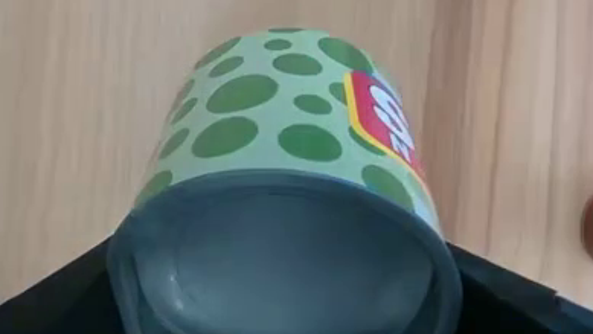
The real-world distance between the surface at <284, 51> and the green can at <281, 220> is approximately 1.4 in.
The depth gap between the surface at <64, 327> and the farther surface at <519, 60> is 11.5 in.
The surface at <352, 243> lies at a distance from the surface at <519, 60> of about 12.1 in.
